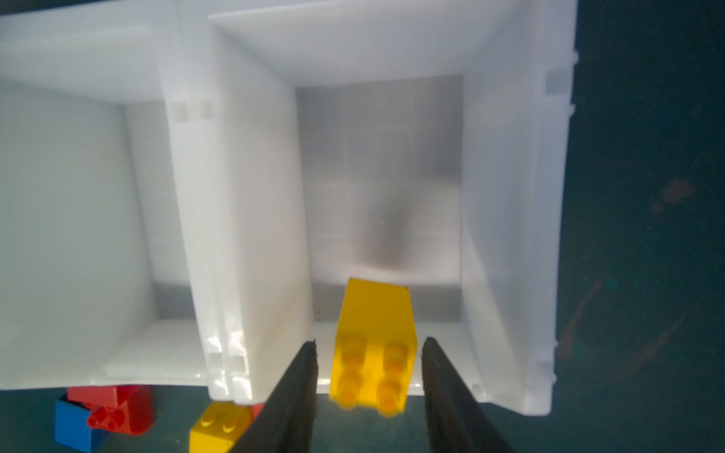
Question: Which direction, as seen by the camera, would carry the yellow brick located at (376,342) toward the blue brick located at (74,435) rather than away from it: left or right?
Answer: Left

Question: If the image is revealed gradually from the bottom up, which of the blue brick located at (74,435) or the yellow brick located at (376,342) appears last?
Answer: The yellow brick

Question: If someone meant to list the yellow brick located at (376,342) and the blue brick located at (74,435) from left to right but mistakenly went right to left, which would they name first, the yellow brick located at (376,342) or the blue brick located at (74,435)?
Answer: The yellow brick

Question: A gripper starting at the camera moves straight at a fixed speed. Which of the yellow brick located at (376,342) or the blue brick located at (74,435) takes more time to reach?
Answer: The blue brick

